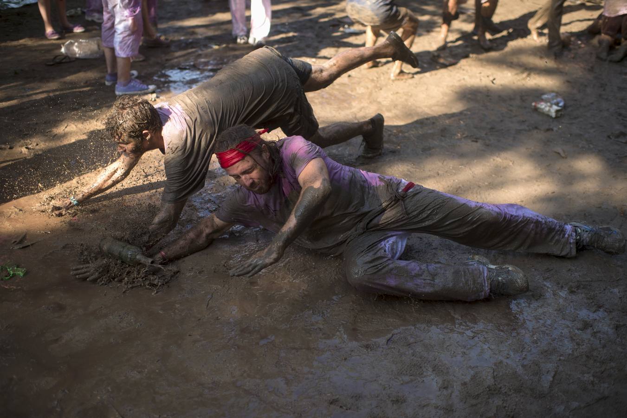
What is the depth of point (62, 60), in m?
6.480
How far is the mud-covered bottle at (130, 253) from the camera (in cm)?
329.9
